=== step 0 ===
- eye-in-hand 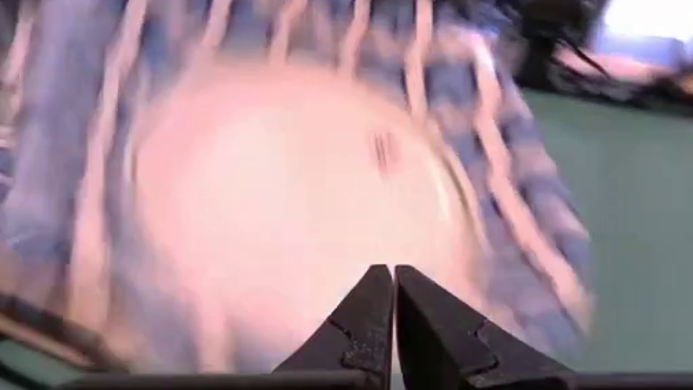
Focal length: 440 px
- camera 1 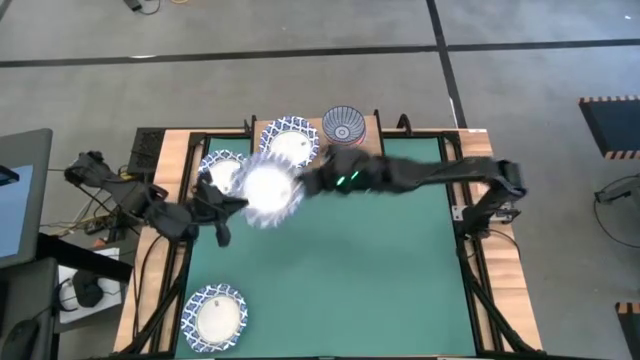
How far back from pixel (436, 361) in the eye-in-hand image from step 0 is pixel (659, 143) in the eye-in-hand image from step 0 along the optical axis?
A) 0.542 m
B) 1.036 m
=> A
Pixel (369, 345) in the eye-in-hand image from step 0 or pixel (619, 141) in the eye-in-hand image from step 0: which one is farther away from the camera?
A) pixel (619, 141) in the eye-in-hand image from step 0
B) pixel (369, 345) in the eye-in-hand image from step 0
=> A
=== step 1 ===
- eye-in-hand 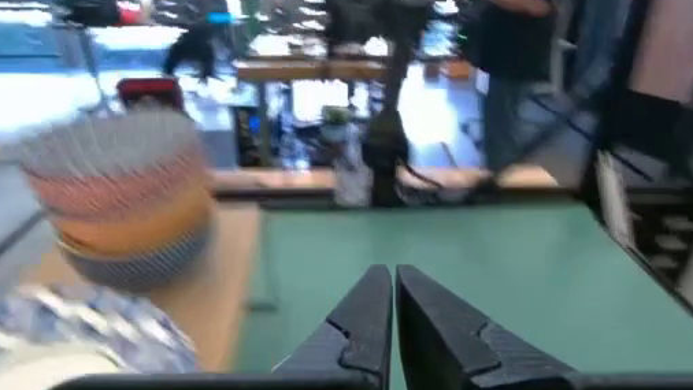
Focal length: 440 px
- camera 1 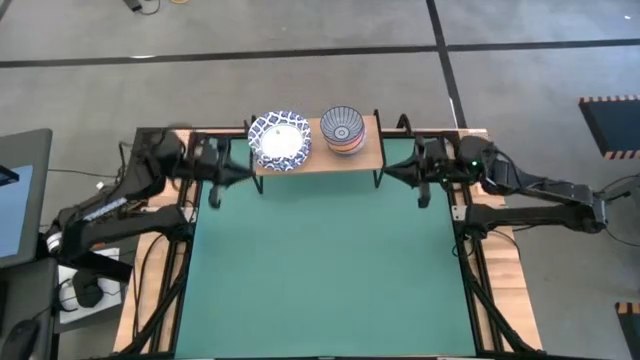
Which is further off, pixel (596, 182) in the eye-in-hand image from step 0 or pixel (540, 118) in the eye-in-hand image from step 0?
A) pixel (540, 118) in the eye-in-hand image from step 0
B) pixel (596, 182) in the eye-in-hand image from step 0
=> A
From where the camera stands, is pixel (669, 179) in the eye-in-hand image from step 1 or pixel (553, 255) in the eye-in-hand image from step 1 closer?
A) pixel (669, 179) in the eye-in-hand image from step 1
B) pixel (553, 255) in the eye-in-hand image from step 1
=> B
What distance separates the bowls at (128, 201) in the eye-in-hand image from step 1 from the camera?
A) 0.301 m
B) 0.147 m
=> A
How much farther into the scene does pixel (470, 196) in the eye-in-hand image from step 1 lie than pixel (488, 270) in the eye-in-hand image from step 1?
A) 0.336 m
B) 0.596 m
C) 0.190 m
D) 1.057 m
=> C
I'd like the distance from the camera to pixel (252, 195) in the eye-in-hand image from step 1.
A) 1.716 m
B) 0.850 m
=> B
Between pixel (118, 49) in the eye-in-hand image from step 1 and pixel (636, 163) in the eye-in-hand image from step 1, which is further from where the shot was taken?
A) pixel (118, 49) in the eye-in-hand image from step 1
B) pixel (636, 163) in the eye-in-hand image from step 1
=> A
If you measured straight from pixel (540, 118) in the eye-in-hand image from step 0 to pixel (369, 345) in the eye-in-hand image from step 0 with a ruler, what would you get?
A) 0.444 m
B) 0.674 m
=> B
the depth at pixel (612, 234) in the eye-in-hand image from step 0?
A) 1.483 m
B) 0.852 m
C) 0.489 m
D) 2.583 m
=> C
